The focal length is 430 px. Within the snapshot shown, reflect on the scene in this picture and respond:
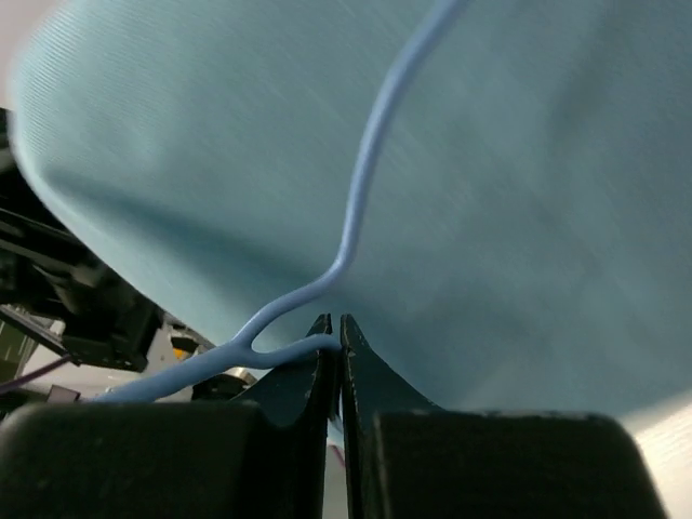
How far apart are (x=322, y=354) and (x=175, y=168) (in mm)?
100

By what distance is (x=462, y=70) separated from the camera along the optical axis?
160 millimetres

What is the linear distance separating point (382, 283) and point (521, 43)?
107 mm

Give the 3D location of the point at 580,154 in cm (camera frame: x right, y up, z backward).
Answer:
(9.5, 4.4, -17.0)

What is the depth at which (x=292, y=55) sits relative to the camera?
154 mm

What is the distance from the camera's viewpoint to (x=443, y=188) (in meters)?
0.172

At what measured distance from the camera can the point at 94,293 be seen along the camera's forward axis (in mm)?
295

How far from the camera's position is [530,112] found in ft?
0.540

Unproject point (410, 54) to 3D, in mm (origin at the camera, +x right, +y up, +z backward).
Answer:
(23, 75, -151)

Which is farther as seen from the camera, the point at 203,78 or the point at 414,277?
the point at 414,277

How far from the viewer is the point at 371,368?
96mm

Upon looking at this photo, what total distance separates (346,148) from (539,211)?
85mm

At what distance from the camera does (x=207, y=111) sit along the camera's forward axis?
6.13 inches

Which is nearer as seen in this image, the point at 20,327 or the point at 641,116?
the point at 641,116

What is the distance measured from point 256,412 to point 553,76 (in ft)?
0.573

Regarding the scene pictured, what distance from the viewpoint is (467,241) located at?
17.9 centimetres

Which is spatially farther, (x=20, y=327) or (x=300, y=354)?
(x=20, y=327)

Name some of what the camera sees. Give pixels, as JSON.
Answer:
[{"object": "blue hanger", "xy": [362, 205]}]
